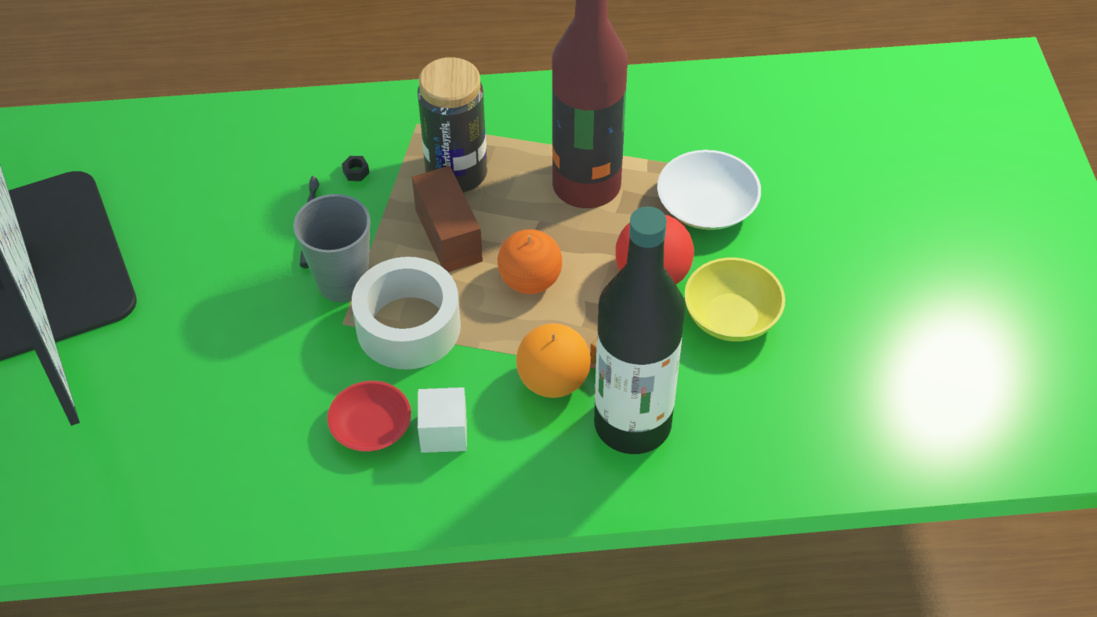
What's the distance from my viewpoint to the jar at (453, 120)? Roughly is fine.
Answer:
About 1.5 m
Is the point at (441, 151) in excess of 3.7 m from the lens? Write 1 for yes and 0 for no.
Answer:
0
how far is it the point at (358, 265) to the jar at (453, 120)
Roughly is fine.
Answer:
About 0.2 m
